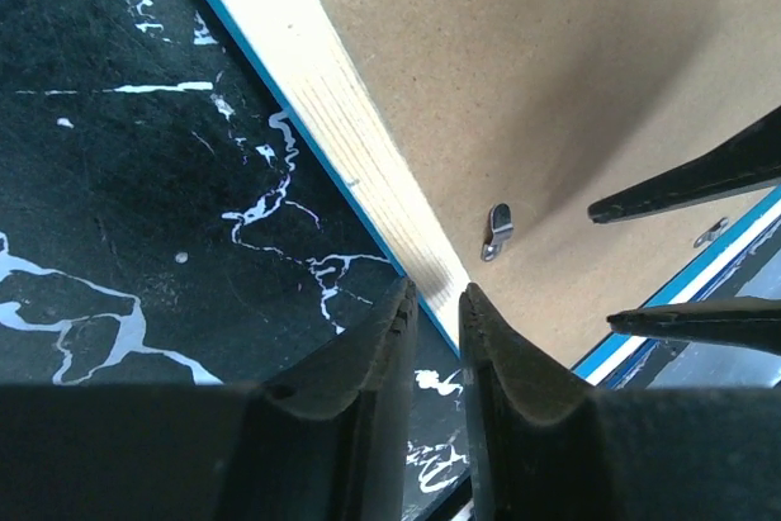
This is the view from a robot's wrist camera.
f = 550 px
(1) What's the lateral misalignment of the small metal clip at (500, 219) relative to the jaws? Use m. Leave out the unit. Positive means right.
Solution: +0.020
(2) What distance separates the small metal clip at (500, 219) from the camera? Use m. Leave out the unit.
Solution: 0.168
